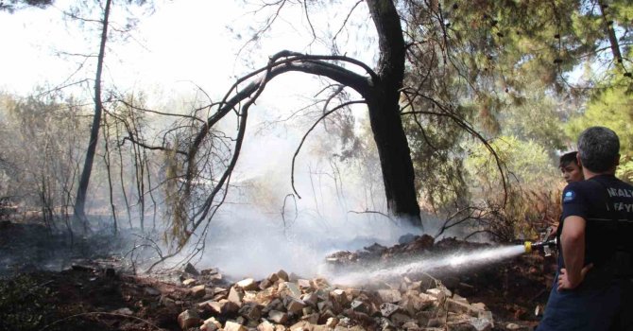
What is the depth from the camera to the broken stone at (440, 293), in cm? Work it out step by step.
Edges: (429, 288), (451, 298)
Actual size across the line of sight: about 21.5 cm
Apparent size = sqrt((451 - 429)^2 + (298 - 288)^2) = 24 px
Focal length: about 440 px
Distance from the camera = focal length * actual size / apparent size = 440 * 21.5 / 24 = 394.2 cm
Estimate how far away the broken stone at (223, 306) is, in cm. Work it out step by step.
Edges: (211, 308), (238, 304)
Actual size across the line of sight: about 24.2 cm
Apparent size = sqrt((238 - 211)^2 + (308 - 304)^2) = 27 px
Distance from the camera = focal length * actual size / apparent size = 440 * 24.2 / 27 = 394.4 cm
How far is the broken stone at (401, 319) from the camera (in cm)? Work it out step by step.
Edges: (389, 318), (414, 321)
Actual size across the line of sight: about 21.0 cm
Apparent size = sqrt((414 - 389)^2 + (321 - 318)^2) = 25 px
Distance from the camera = focal length * actual size / apparent size = 440 * 21.0 / 25 = 369.6 cm
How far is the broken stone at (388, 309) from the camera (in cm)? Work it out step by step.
Edges: (379, 308), (399, 308)
Actual size across the line of sight: about 16.7 cm
Apparent size = 399 - 379 = 20 px
Distance from the camera = focal length * actual size / apparent size = 440 * 16.7 / 20 = 367.4 cm
